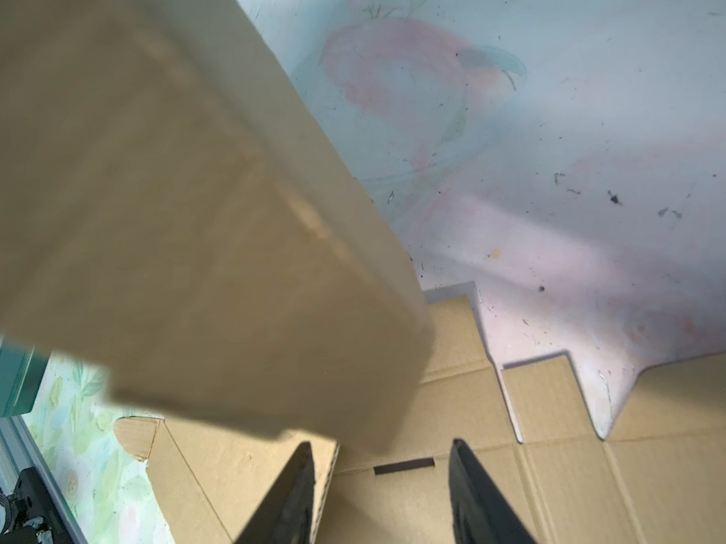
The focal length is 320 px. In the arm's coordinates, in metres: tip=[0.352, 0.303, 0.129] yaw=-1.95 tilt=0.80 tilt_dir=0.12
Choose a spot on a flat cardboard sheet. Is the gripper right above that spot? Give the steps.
Flat cardboard sheet: at (698, 445)
Going straight down, the gripper lands at: (455, 402)
Gap right in the image ≈ 0.112 m
Gap up in the image ≈ -0.013 m
Image right, in the arm's axes = (cos(yaw), sin(yaw)) = (cos(-1.95), sin(-1.95)) = (-0.370, -0.929)
Image up, in the arm's axes = (-sin(yaw), cos(yaw)) = (0.929, -0.370)
Move = gap right · image right + gap up · image up = 0.112 · (-0.370, -0.929) + (-0.013) · (0.929, -0.370) = (-0.054, -0.099) m
New position = tip + move = (0.352, 0.303) + (-0.054, -0.099) = (0.298, 0.204) m
Length of the move = √((-0.054)² + (-0.099)²) = 0.113 m
Lined up (within 0.02 m)? 0.113 ≥ 0.02, so no
